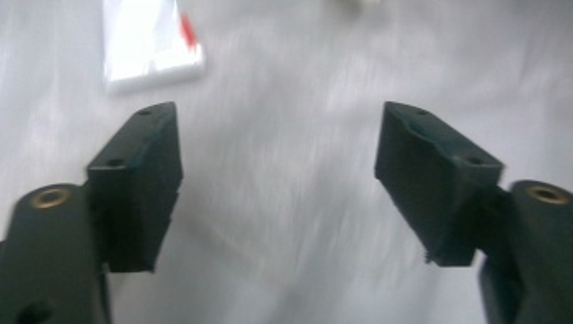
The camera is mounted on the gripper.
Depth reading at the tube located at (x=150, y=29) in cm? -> 12.4 centimeters
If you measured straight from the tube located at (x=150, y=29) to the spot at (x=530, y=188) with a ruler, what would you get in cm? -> 12.0 centimeters
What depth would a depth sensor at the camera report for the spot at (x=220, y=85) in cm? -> 12.4 centimeters
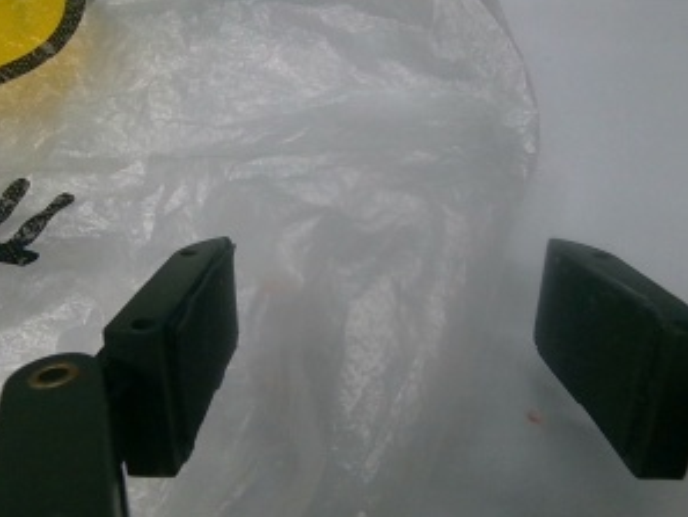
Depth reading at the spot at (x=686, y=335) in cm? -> 6.8 centimeters
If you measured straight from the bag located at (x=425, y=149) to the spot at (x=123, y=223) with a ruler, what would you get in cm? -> 7.9 centimeters
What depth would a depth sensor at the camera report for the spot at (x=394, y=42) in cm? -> 16.0 centimeters
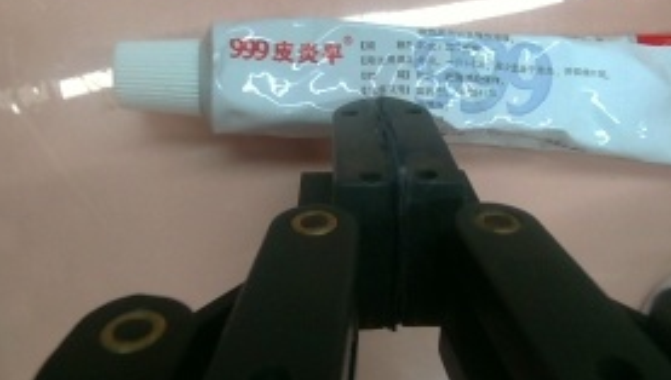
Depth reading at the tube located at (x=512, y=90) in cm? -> 10.5 centimeters
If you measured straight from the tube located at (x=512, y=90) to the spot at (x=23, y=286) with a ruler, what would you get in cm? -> 10.8 centimeters
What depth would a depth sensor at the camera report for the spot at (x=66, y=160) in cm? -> 11.3 centimeters
